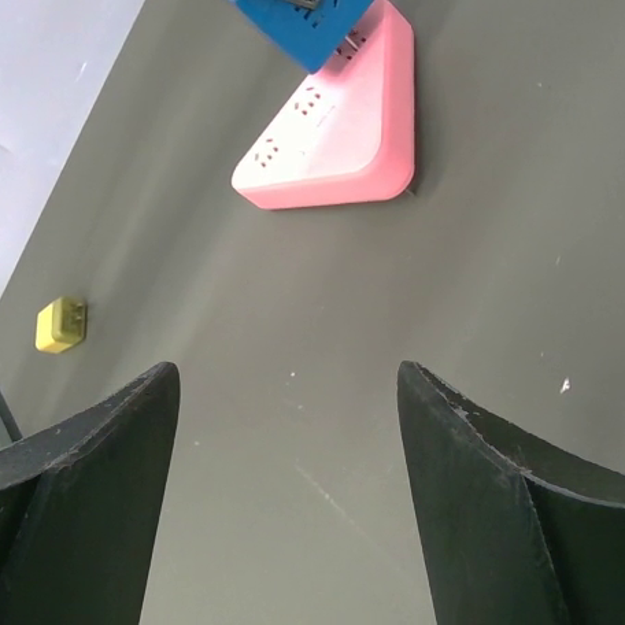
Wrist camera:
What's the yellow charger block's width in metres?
0.045 metres
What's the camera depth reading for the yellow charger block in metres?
0.486 metres
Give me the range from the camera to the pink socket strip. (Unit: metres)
0.306 metres
